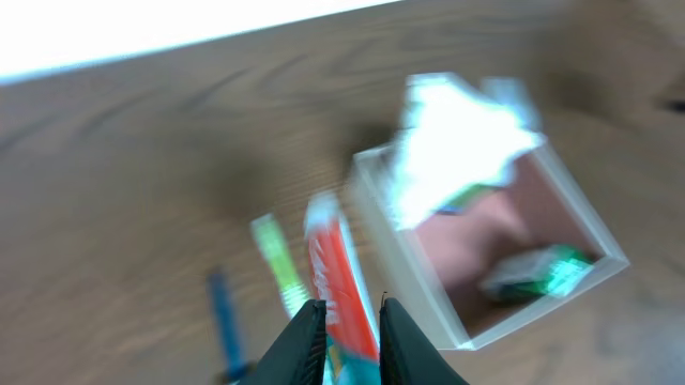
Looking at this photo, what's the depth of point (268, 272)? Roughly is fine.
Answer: around 361 mm
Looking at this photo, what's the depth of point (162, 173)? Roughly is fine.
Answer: around 386 mm
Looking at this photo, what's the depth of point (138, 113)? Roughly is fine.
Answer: around 412 mm
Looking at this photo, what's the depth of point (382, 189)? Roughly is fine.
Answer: around 316 mm
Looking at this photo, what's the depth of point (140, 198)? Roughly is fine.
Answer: around 372 mm
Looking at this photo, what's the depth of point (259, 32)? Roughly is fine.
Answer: around 494 mm
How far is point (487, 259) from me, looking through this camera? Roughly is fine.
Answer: around 406 mm
